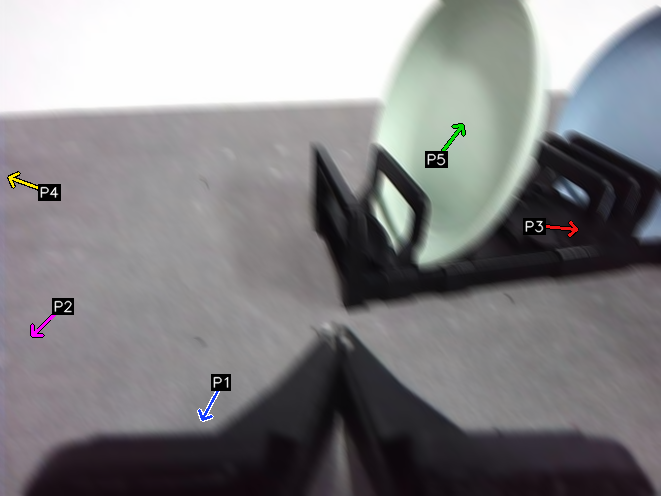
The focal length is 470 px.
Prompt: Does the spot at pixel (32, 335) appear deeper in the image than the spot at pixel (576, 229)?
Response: Nope.

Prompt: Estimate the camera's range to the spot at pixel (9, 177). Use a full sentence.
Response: The estimated depth of the spot at pixel (9, 177) from the camera is 0.486 m.

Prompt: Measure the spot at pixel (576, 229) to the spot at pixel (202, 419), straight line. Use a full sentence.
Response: The vector from the spot at pixel (576, 229) to the spot at pixel (202, 419) has a length of 0.297 m.

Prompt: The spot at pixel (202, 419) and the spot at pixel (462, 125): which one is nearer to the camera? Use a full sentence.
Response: Of the spot at pixel (202, 419) and the spot at pixel (462, 125), the shallower in depth is the spot at pixel (202, 419).

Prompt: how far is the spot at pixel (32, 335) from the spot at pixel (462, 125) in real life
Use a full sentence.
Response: From the spot at pixel (462, 125) to the spot at pixel (32, 335) it is 0.322 m.

